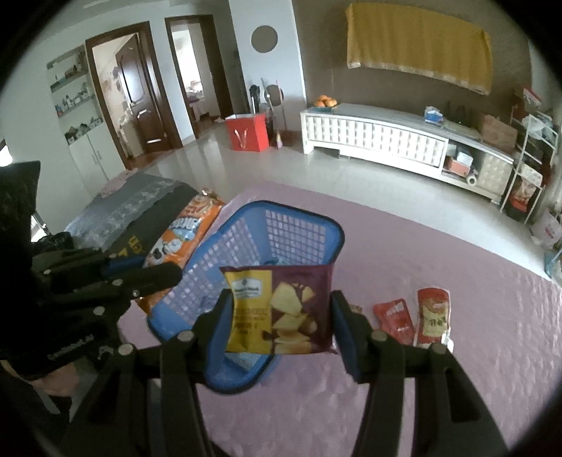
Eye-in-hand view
**Depth order question: does the spot at pixel (195, 300) come after the spot at pixel (389, 178) going away from the camera?**
Nope

**Give me the range from the camera to the spot at pixel (152, 169). Give it in centimeters.**
219.5cm

**Can you tell how far the spot at pixel (137, 290) is from the camera (centimeters)?**
10.8cm

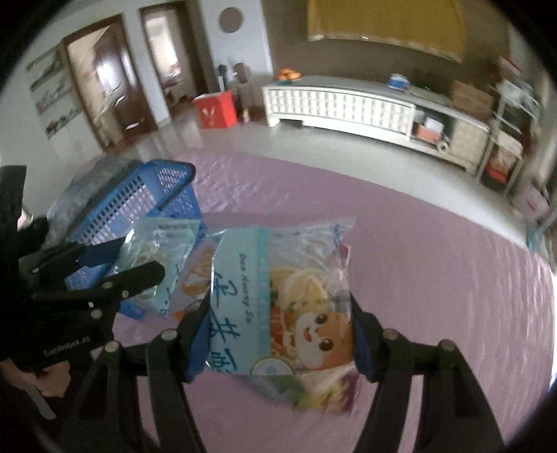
**Depth order question: does the spot at pixel (303, 353) come after the spot at pixel (264, 149) going away from the camera?**
Nope

**Give me the range from the camera to the spot at pixel (411, 367). Give it in centimeters.**
4.9cm

**Can you tell how far the spot at pixel (325, 124) is from the camera (centimeters)?**
140.6cm

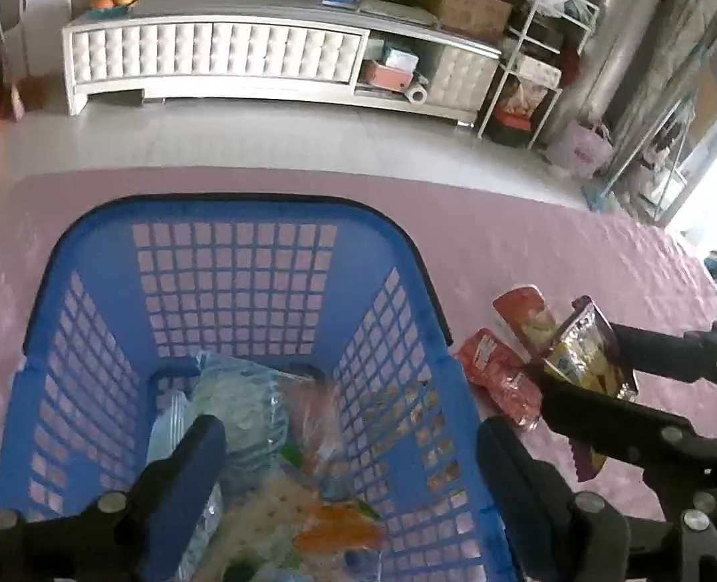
**Depth order question: does the spot at pixel (411, 547) come after the spot at pixel (39, 334) going away from the camera?**
Yep

**Give me the range from the camera to the spot at pixel (589, 347). Give it in centimeters.**
13.1cm

**Can you tell how far the spot at pixel (25, 110) is from the camera (centimeters)?**
115.5cm

